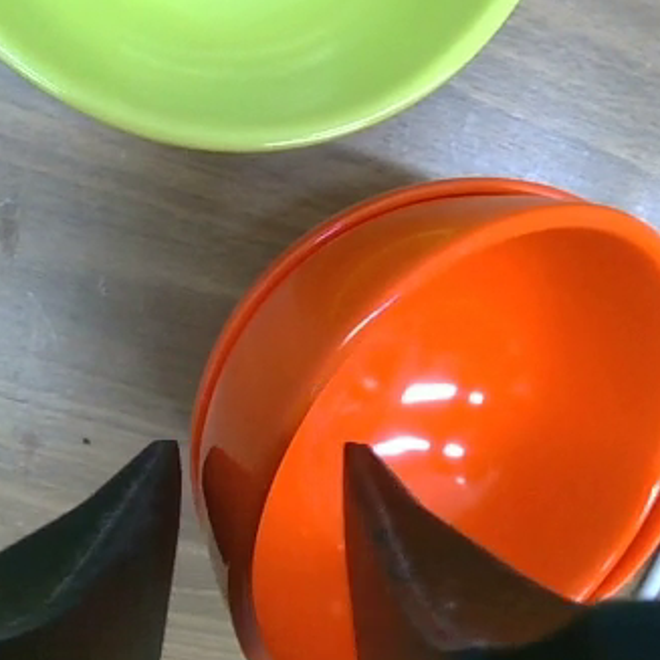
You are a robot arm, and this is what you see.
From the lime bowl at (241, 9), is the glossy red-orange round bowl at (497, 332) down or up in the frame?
down
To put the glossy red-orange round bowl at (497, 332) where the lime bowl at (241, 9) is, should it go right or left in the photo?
left
